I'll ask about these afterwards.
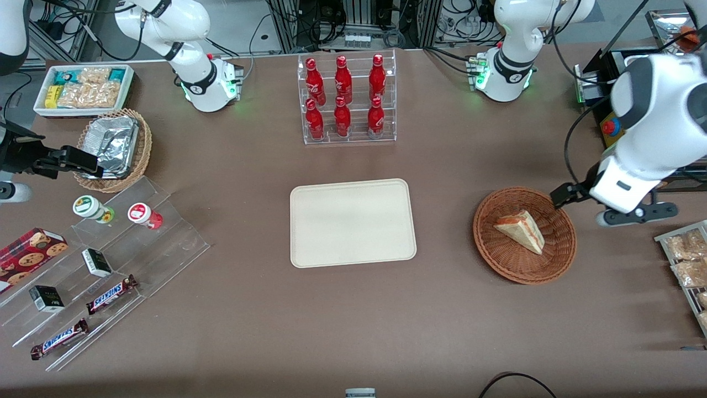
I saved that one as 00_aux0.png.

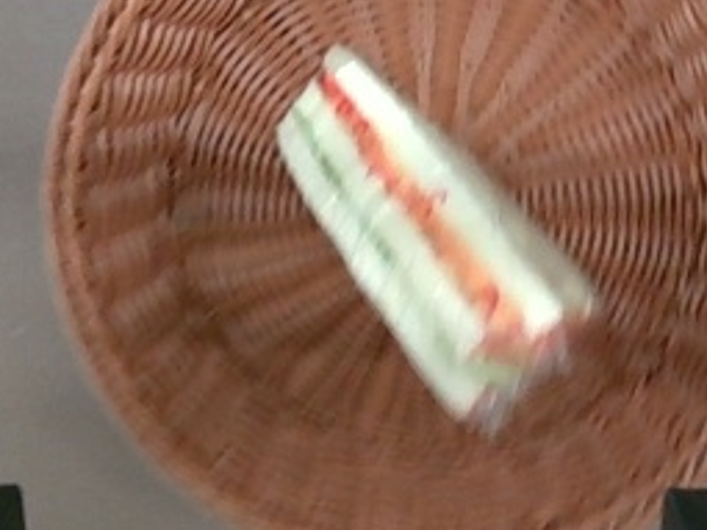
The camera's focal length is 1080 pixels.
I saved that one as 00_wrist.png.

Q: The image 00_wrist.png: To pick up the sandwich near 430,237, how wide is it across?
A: 0.059m
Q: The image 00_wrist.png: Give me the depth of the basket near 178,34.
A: 0.420m
